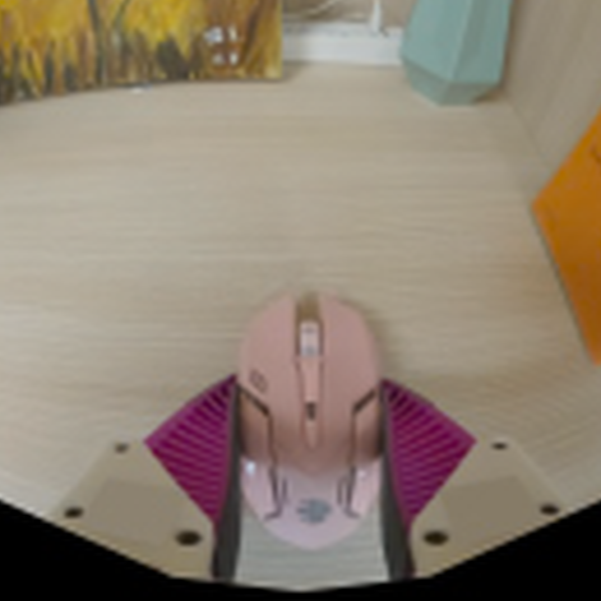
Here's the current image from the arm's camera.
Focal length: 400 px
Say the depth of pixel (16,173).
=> ~10.5 inches
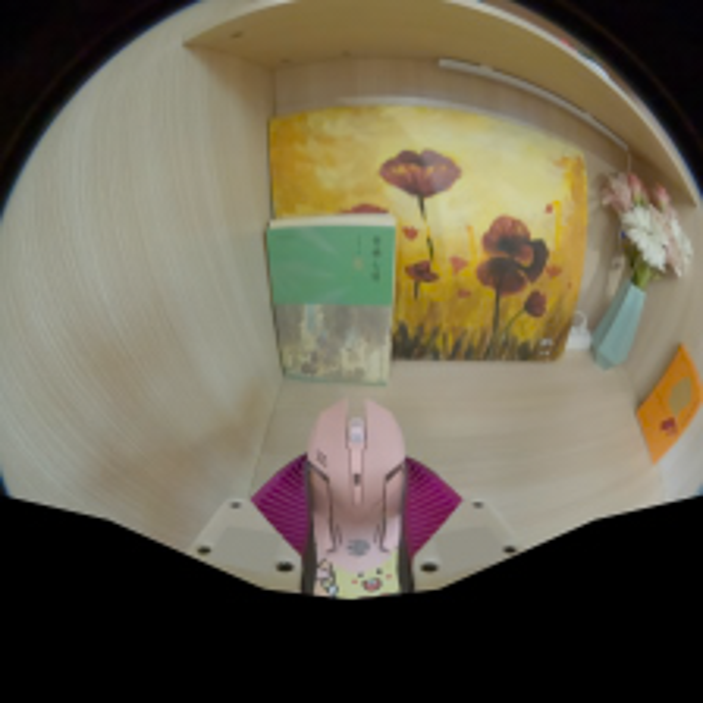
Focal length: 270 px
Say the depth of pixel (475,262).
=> ~13.8 inches
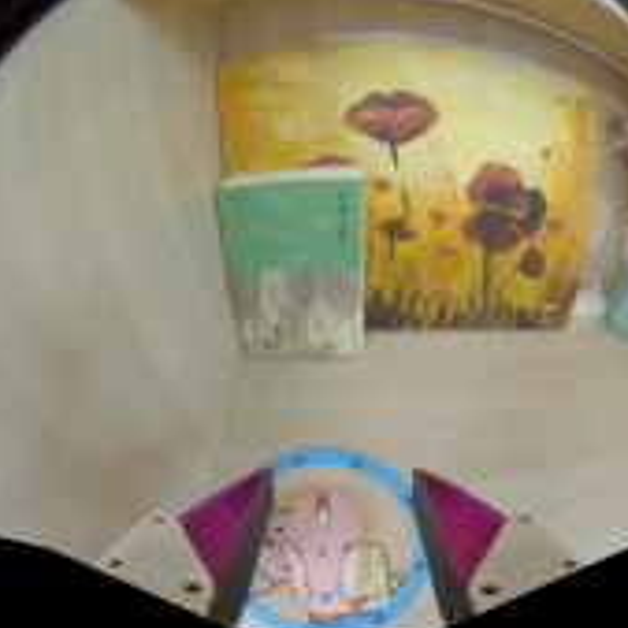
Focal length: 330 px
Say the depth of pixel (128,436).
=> ~7.9 inches
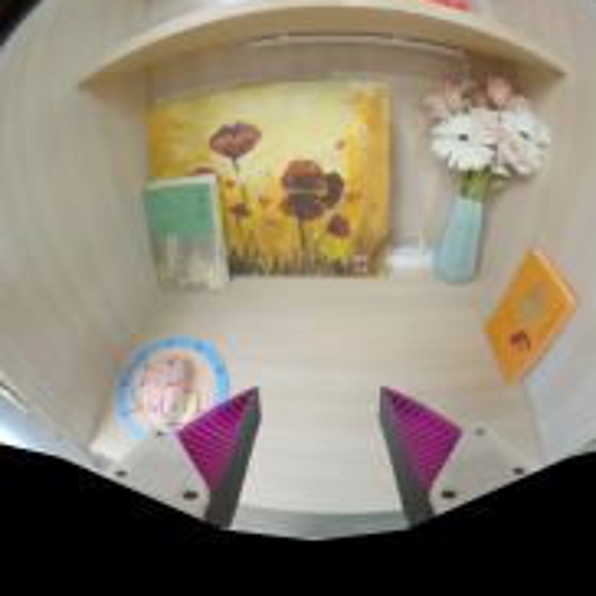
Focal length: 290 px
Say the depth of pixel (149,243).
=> ~22.3 inches
